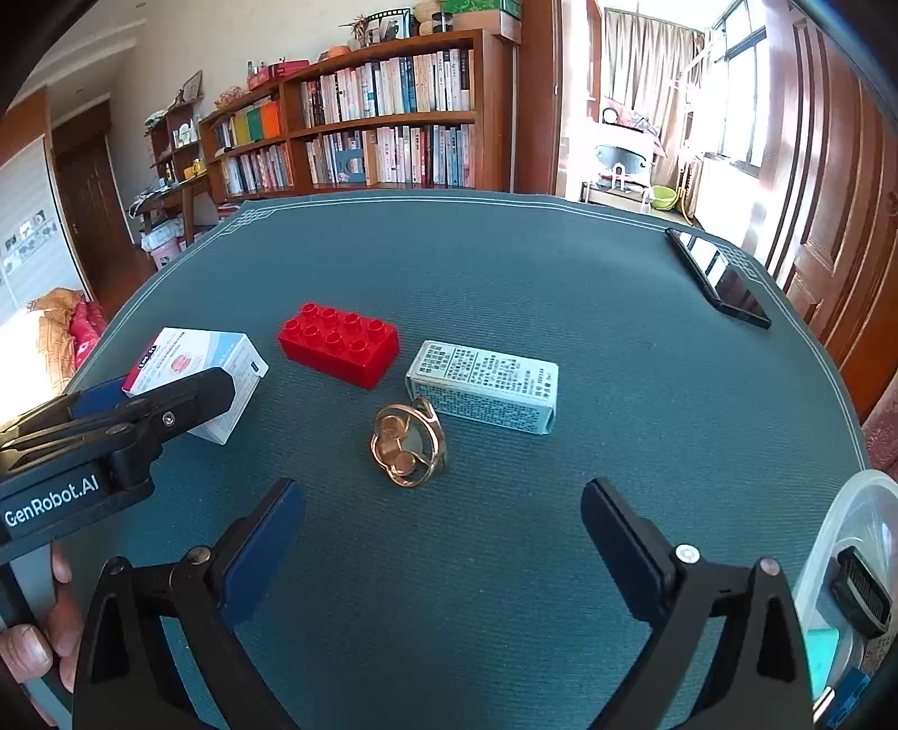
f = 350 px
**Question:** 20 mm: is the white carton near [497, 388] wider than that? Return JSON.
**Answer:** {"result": true}

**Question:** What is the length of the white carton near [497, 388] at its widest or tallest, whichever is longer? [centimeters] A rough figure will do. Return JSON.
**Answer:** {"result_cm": 6}

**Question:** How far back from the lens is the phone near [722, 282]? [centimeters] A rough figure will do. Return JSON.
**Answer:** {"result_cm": 23}

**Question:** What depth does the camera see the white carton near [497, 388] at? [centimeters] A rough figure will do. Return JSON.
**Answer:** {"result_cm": 14}

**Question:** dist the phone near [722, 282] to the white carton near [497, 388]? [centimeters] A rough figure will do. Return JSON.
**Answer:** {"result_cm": 27}

